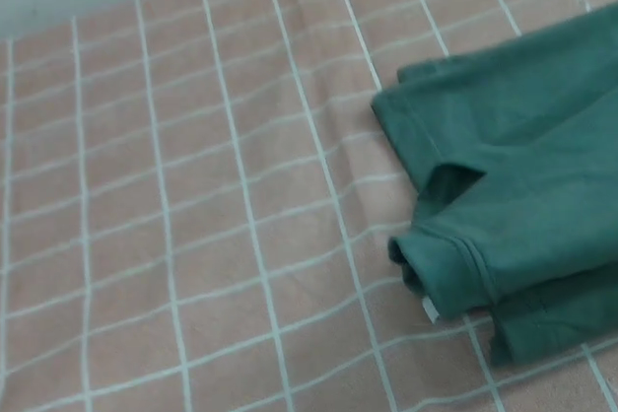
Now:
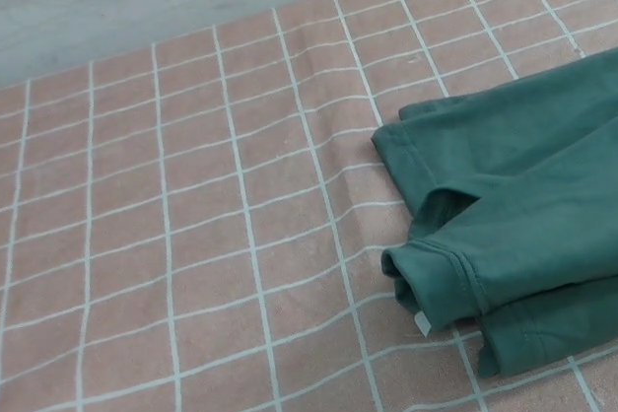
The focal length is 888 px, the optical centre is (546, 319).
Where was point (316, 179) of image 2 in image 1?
[315, 149]
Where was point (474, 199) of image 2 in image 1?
[480, 175]
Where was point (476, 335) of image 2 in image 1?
[487, 321]
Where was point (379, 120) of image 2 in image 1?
[378, 82]
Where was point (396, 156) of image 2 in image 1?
[397, 124]
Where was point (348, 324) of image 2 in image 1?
[356, 311]
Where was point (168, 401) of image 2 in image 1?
[176, 393]
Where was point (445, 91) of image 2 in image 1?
[444, 48]
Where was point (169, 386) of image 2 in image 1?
[176, 377]
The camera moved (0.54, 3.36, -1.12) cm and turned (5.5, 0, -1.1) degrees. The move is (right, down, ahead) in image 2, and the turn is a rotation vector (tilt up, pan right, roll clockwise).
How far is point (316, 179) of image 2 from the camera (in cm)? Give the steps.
In image 1: (315, 149)
Lens distortion: small
With the camera's turn undone = (315, 149) rotated by (-5.5, 0, 1.1) degrees = (321, 232)
Disparity in y = 232 - 179 = 53 px
Pixels from centre = 232 - 319 = -87 px
Depth = (focal length · move down - pixels from centre · move ahead) / disparity = (888 · 3.36 - (-87) · (-1.12)) / 53 = (2983.68 - 97.44) / 53 = 2886.24 / 53 = 54.5 cm
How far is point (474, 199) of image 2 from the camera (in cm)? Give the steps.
In image 1: (480, 175)
Lens distortion: small
With the camera's turn undone = (480, 175) rotated by (-5.5, 0, 1.1) degrees = (483, 260)
Disparity in y = 260 - 199 = 61 px
Pixels from centre = 260 - 319 = -59 px
Depth = (focal length · move down - pixels from centre · move ahead) / disparity = (888 · 3.36 - (-59) · (-1.12)) / 61 = (2983.68 - 66.08) / 61 = 2917.6 / 61 = 47.8 cm
